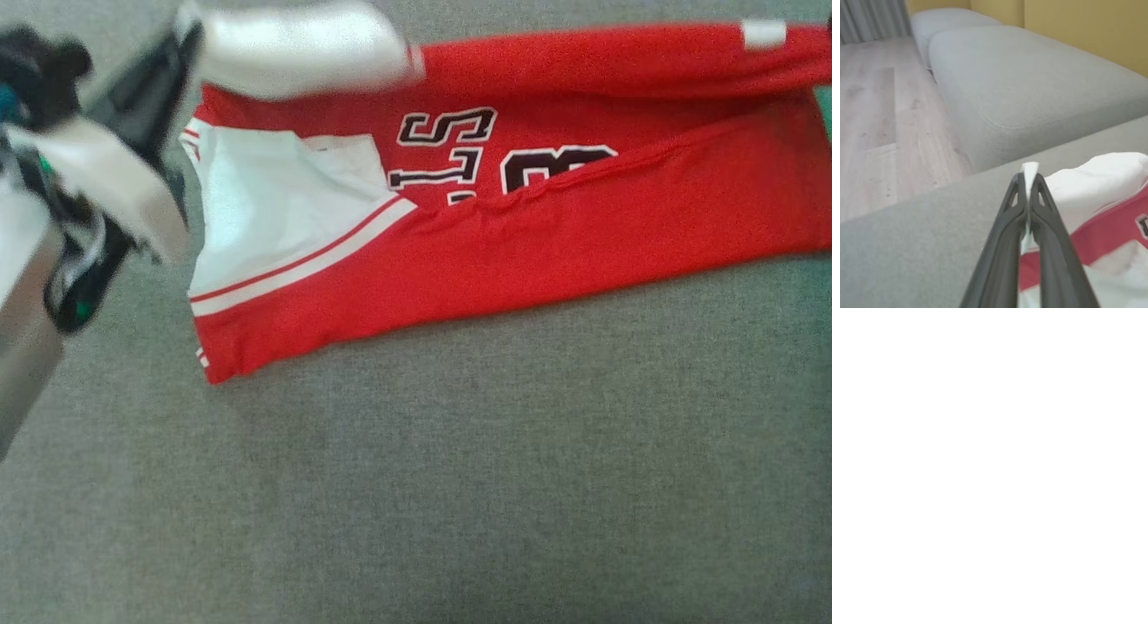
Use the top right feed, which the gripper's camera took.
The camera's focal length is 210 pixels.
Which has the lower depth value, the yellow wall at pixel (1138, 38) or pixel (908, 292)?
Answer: pixel (908, 292)
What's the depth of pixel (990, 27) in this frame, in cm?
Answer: approx. 114.8 cm
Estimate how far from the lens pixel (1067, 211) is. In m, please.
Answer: approx. 0.124 m
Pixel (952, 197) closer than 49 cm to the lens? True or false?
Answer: true
